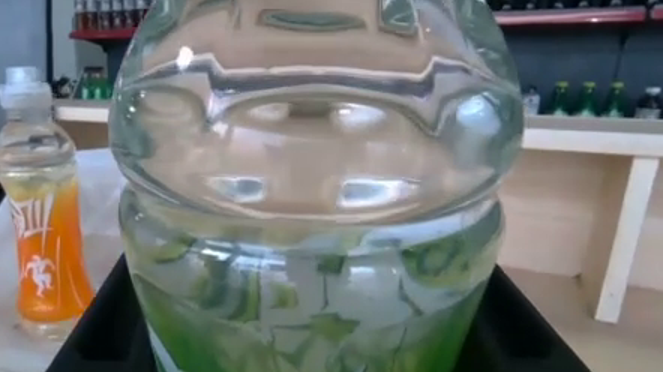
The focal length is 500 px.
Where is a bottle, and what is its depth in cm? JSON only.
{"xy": [35, 162], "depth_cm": 40.2}
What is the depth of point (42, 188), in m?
0.408
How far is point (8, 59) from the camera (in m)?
0.709
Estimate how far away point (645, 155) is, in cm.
42.7
